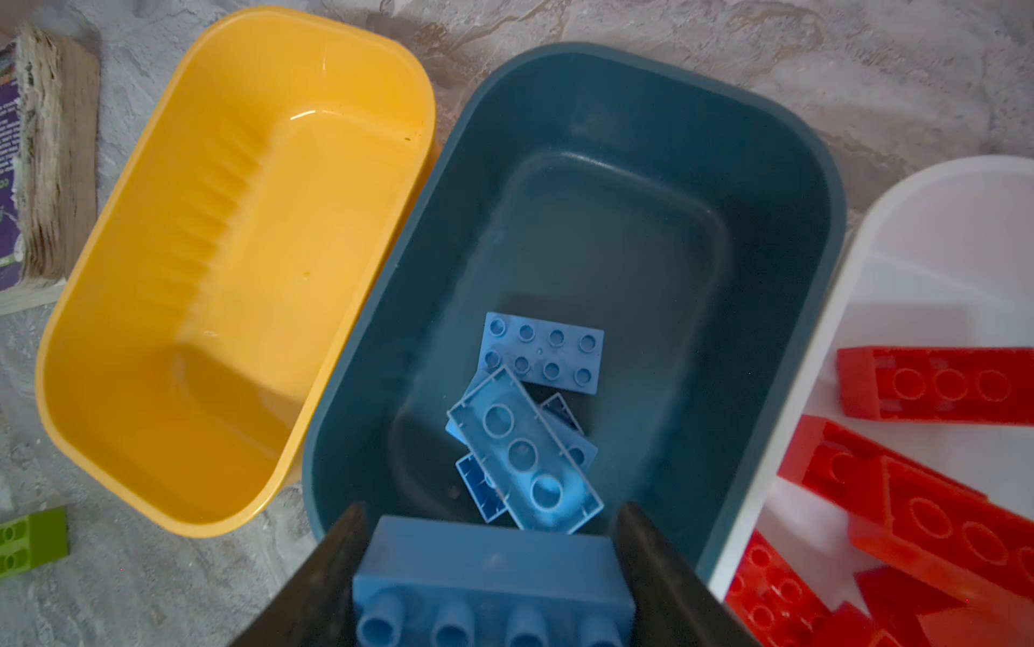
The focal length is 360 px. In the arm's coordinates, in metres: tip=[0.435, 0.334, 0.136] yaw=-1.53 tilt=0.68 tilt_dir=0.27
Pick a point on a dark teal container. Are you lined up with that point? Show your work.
Dark teal container: pixel (784, 167)
Going straight down, the gripper lands at: (487, 523)
Gap right in the image ≈ 0.119 m
Gap up in the image ≈ 0.118 m
Image right, in the arm's axes = (cos(yaw), sin(yaw)) = (cos(-1.53), sin(-1.53)) = (0.041, -0.999)
Image up, in the arm's axes = (-sin(yaw), cos(yaw)) = (0.999, 0.041)
Move = gap right · image right + gap up · image up = 0.119 · (0.041, -0.999) + 0.118 · (0.999, 0.041) = (0.123, -0.114) m
Goal = tip + move = (0.435, 0.334) + (0.123, -0.114) = (0.558, 0.220) m
Length of the move = √(0.123² + (-0.114)²) = 0.168 m
Lined up (within 0.02 m)? 0.168 ≥ 0.02, so no
